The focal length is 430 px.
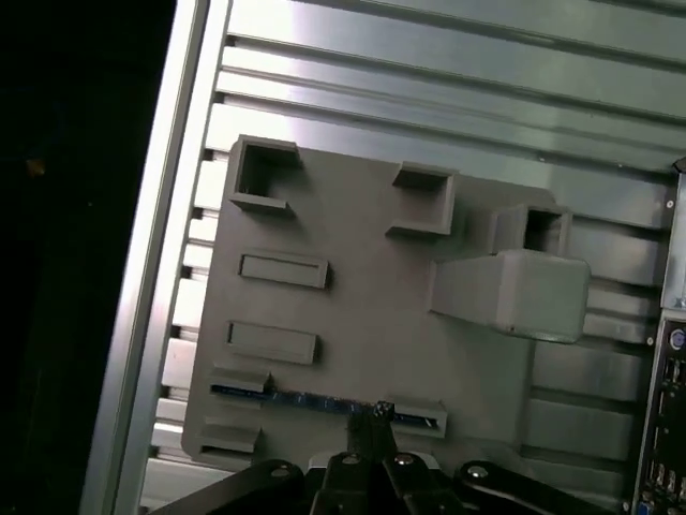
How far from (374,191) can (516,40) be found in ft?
0.487

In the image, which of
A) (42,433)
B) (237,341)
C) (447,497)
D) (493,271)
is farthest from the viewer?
(42,433)

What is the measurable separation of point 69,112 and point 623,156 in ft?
3.945

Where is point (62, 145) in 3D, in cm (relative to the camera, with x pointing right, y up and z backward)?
(-69.8, 29.5, -105.2)

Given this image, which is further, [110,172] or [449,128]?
[110,172]

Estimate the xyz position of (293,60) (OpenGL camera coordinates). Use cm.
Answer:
(-3.3, 13.7, -28.6)

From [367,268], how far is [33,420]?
113.4 centimetres

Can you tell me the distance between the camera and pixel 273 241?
27.4cm

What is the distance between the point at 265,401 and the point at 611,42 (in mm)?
332

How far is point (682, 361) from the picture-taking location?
0.253 metres

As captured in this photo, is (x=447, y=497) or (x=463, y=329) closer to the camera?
(x=447, y=497)

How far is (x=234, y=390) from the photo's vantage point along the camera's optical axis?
249 mm

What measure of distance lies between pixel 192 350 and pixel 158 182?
112mm

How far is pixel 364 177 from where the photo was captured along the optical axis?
27.6 centimetres

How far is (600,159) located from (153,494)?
1.225 feet

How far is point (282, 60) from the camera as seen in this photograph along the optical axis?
0.937 feet

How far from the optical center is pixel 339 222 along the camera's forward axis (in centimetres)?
27.5

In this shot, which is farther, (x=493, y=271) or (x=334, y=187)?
(x=334, y=187)

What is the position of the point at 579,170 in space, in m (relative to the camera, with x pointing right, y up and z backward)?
(0.162, 0.064, -0.287)

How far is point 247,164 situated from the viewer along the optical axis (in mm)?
249

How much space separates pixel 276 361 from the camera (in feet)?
0.892

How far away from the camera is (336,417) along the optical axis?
272mm

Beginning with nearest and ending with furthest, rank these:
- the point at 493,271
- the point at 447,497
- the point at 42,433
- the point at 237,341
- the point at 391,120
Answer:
the point at 447,497
the point at 493,271
the point at 237,341
the point at 391,120
the point at 42,433
